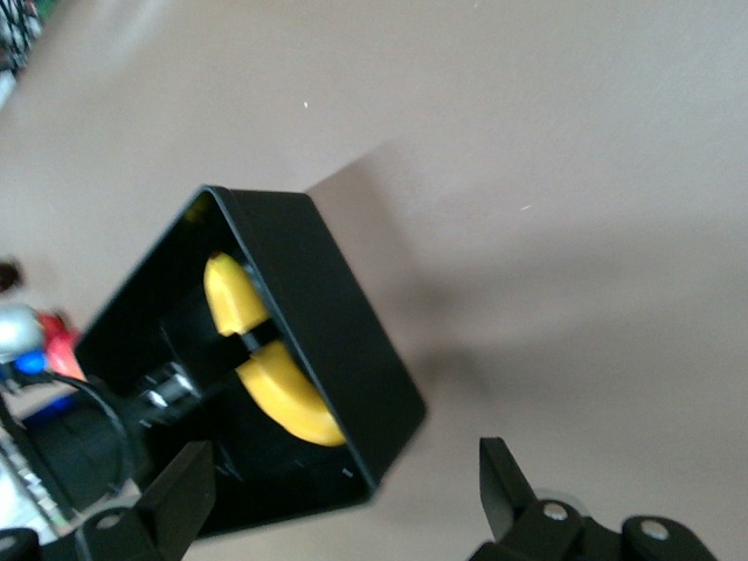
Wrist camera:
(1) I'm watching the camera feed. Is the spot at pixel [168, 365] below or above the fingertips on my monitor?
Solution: In the frame, the spot at pixel [168, 365] is above the fingertips.
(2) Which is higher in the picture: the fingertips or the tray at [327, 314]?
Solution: In the picture, the tray at [327, 314] appears higher than the fingertips.
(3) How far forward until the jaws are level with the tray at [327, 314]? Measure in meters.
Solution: 0.152 m.
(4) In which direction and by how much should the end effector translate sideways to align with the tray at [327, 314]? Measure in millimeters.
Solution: It's 22 mm to the left.
